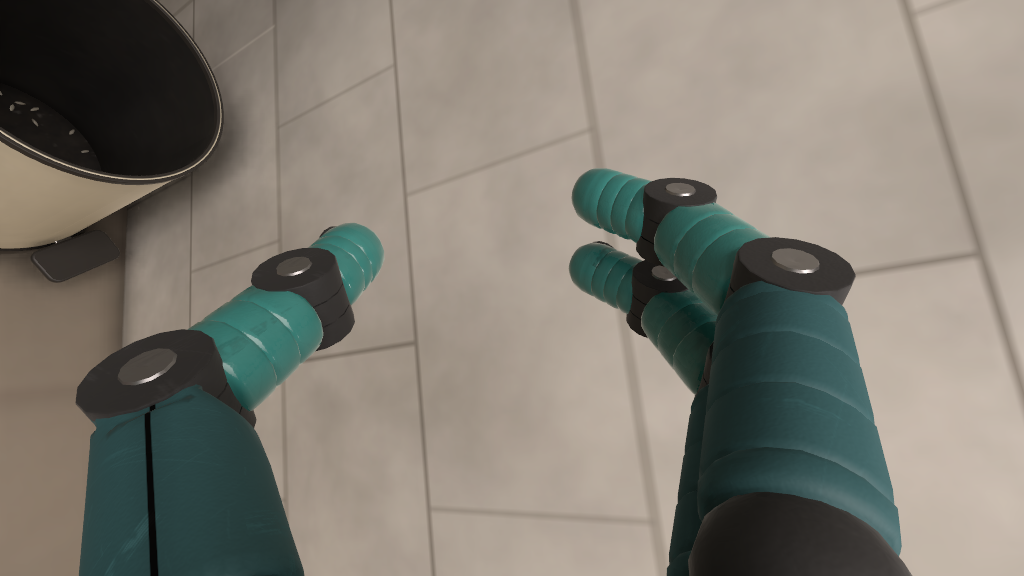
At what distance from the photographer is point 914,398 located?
0.820 ft

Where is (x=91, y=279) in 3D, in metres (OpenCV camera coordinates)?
(-0.655, -0.013, 0.688)

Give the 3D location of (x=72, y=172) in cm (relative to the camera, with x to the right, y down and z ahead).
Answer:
(-42.0, -11.0, 42.2)

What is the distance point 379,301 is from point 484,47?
268mm

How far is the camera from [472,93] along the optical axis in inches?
16.59

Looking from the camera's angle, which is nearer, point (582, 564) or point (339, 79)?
point (582, 564)

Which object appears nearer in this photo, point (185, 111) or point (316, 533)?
point (316, 533)

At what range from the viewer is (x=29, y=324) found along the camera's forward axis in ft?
2.035

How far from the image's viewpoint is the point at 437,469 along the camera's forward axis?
1.306 ft

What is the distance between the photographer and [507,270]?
0.384m

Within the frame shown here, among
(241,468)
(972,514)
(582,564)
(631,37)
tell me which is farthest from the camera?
(631,37)

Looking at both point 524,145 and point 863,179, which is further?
point 524,145

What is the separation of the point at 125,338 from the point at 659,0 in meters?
0.868

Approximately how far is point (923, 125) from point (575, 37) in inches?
9.82

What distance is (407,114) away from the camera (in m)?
0.459

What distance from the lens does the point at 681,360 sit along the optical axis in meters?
0.098

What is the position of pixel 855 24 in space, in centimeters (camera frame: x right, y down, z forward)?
(21.8, -16.7, 28.1)

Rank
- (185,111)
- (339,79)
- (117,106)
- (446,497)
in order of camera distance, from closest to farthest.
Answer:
(446,497) → (339,79) → (185,111) → (117,106)

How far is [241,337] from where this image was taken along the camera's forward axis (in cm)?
8.4

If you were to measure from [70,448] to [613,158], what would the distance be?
837mm

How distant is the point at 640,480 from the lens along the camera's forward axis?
0.315 metres

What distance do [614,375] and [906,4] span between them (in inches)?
11.64

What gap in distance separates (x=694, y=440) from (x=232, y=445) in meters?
0.075
